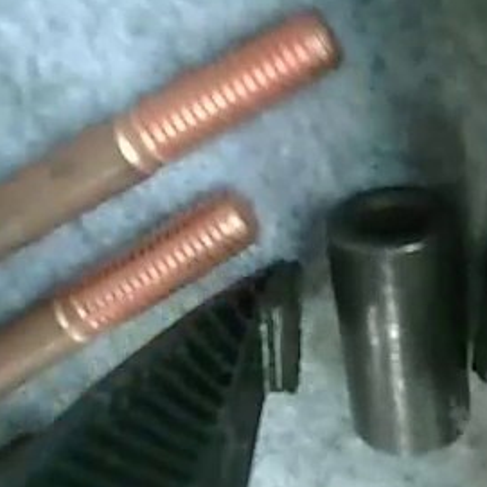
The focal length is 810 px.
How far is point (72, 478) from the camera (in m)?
0.081
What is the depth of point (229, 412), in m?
0.095
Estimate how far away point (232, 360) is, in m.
0.101
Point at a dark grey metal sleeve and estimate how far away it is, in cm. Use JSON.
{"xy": [396, 239], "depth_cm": 10.0}
